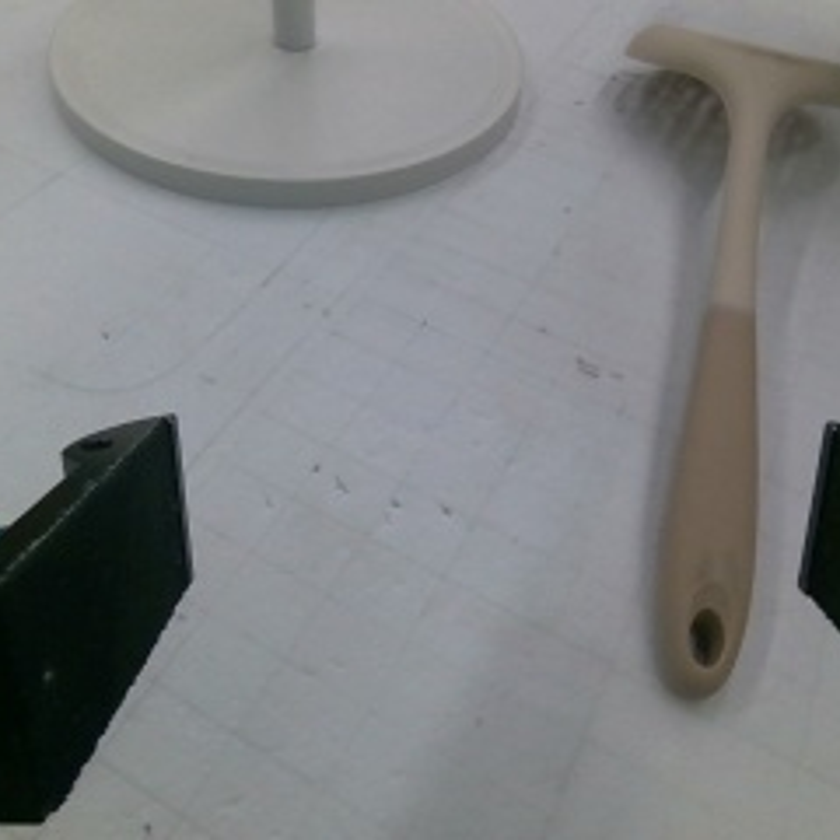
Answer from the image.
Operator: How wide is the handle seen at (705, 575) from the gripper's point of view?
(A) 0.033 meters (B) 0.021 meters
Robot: (B) 0.021 meters
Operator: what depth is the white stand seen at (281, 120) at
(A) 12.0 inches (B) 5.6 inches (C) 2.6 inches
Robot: (A) 12.0 inches
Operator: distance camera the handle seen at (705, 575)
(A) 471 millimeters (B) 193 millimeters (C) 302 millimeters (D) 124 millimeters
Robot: (B) 193 millimeters
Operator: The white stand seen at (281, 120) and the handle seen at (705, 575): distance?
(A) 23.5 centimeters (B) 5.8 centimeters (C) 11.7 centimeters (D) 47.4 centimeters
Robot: (A) 23.5 centimeters
